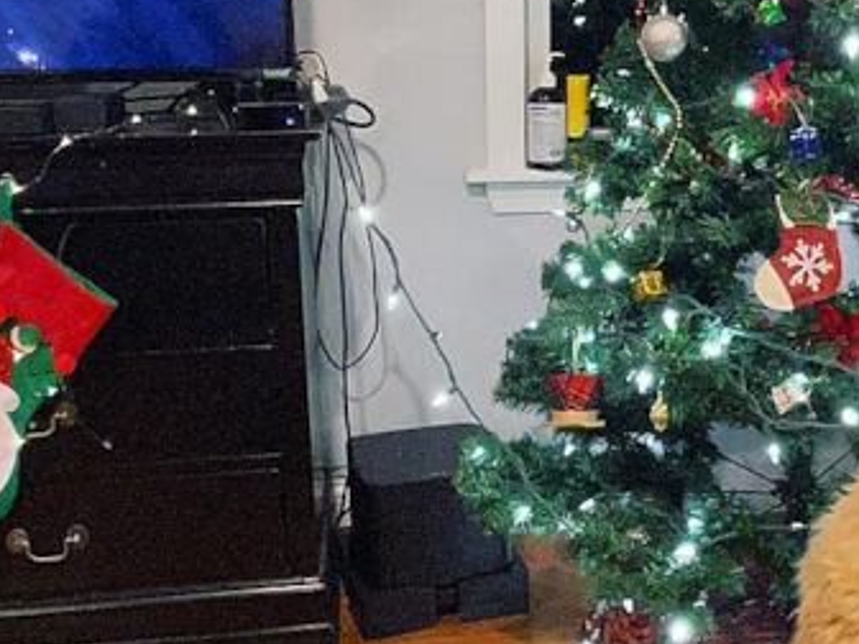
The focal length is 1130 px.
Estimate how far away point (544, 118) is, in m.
2.62
